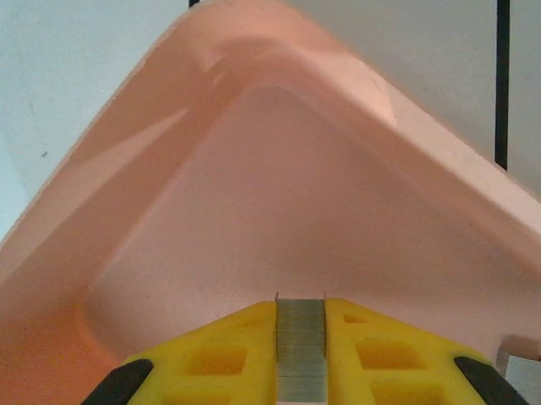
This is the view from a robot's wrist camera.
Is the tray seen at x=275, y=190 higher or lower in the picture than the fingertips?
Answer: Higher
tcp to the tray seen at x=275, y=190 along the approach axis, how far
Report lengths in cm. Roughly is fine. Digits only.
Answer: 4
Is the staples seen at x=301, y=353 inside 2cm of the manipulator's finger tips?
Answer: Yes
